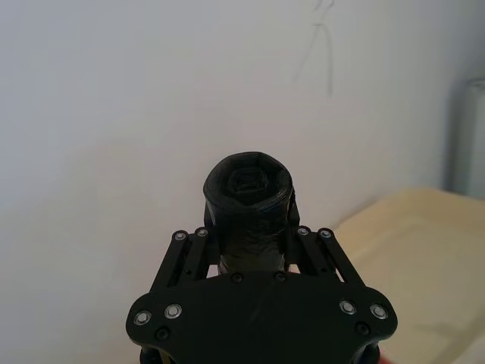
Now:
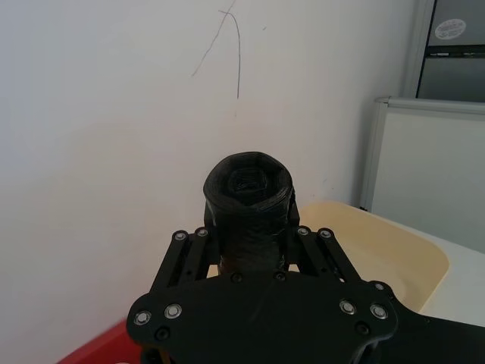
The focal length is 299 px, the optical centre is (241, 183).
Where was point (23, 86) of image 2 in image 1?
[175, 105]
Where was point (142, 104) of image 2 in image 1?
[249, 109]
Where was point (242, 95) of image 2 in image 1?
[326, 92]
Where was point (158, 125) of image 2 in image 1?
[261, 125]
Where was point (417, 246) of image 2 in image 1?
out of view
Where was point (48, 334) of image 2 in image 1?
hidden
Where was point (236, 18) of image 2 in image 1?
[317, 27]
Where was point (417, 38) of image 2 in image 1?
out of view
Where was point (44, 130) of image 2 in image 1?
[187, 136]
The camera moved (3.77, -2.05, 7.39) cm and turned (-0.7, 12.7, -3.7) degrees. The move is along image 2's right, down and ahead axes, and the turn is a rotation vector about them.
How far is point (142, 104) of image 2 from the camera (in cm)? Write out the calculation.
In image 1: (249, 109)
Lens distortion: small
Without the rotation = (249, 109) rotated by (0.7, -12.7, 3.7) degrees = (187, 102)
Shift in x = 187 - 142 = 45 px
Pixels from centre = 187 - 241 = -54 px
Depth = (focal length * move right - pixels from centre * move ahead) / shift = (299 * 3.77 - (-54) * 7.39) / 45 = (1127.23 - (-399.06)) / 45 = 1526.29 / 45 = 33.9 cm
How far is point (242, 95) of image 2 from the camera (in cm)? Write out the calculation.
In image 1: (326, 92)
Lens distortion: small
Without the rotation = (326, 92) rotated by (0.7, -12.7, 3.7) degrees = (263, 95)
Shift in x = 263 - 242 = 21 px
Pixels from centre = 263 - 241 = 22 px
Depth = (focal length * move right - pixels from centre * move ahead) / shift = (299 * 3.77 - 22 * 7.39) / 21 = (1127.23 - 162.58) / 21 = 964.65 / 21 = 45.9 cm
